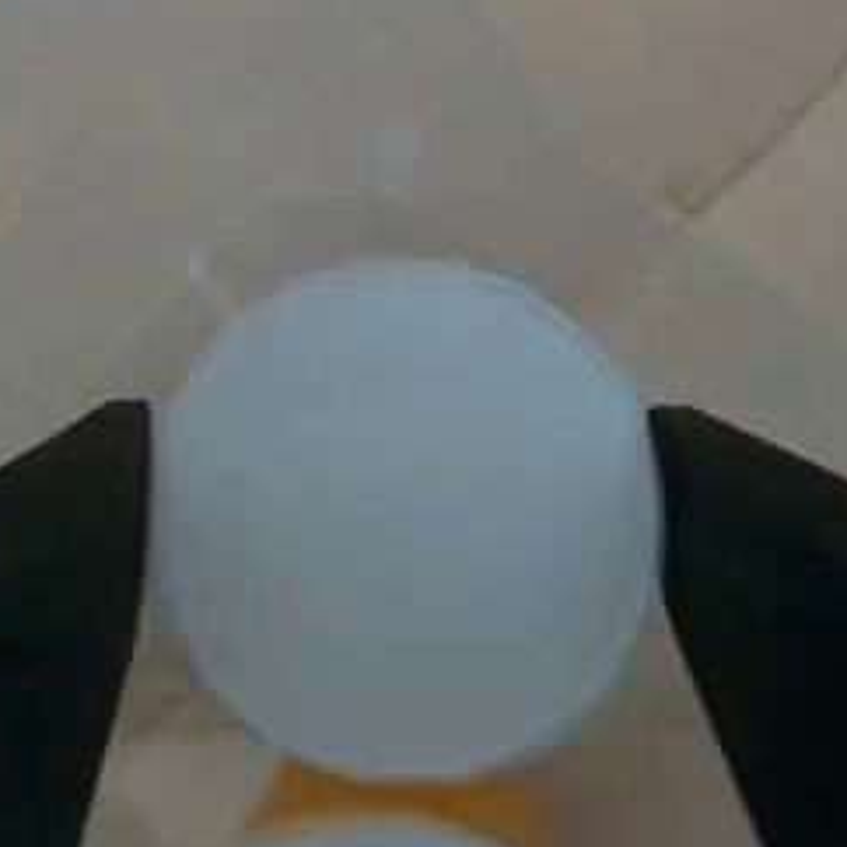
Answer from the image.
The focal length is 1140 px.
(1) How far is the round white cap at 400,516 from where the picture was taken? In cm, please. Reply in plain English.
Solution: Looking through the camera, the round white cap at 400,516 is about 9.3 centimeters away.
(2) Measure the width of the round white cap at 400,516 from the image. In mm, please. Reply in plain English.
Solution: From the image, the width of the round white cap at 400,516 is estimated at 42 millimeters.
